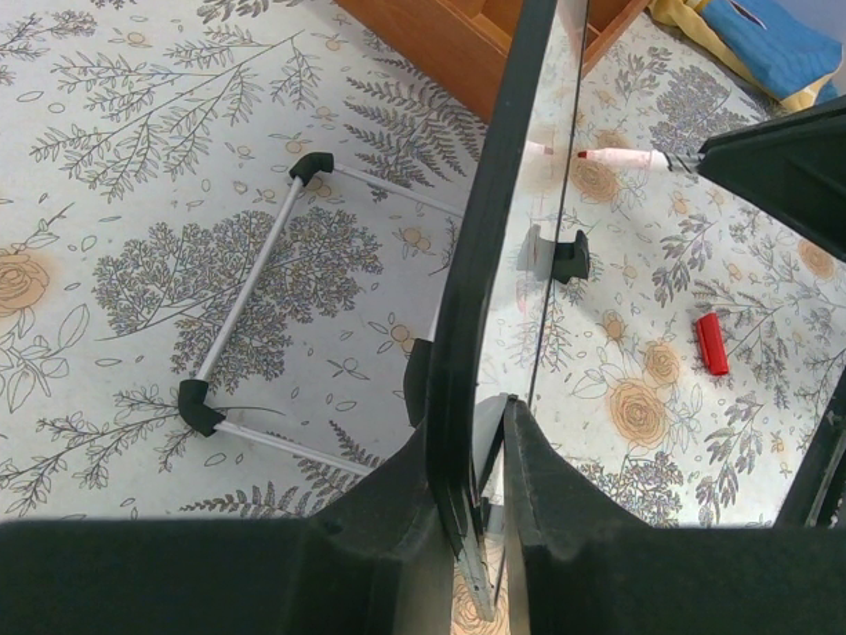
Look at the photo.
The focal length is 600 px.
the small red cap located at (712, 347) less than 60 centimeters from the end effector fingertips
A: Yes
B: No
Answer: A: Yes
